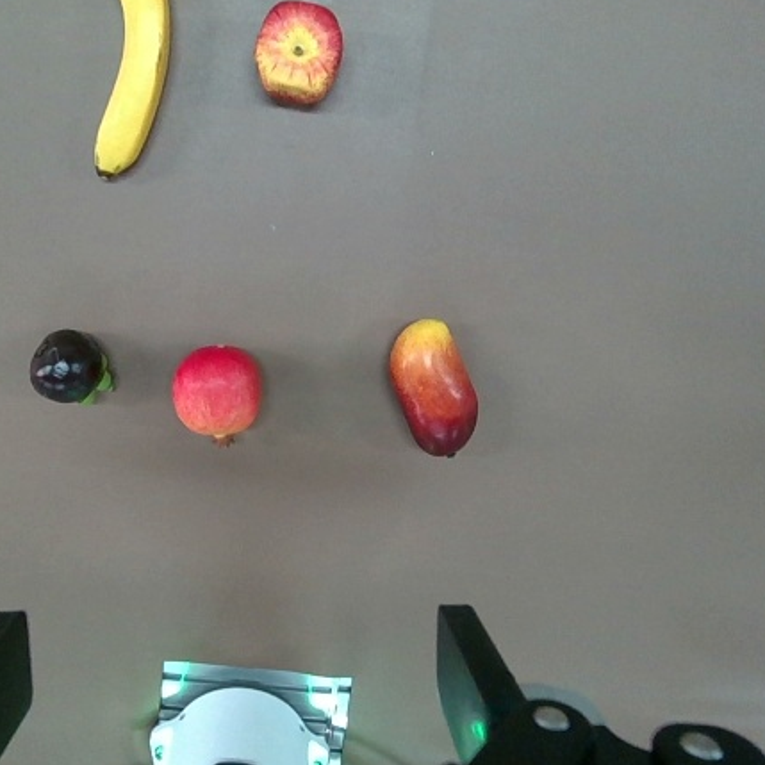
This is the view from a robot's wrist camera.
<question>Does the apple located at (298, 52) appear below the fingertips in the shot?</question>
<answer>No.</answer>
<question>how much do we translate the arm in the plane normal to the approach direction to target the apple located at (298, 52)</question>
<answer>Move 0.022 meters to the right and 0.257 meters up.</answer>
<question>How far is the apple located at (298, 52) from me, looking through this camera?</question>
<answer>Looks like 0.502 meters.</answer>
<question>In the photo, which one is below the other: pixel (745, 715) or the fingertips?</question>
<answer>In the photo, pixel (745, 715) is below the fingertips.</answer>
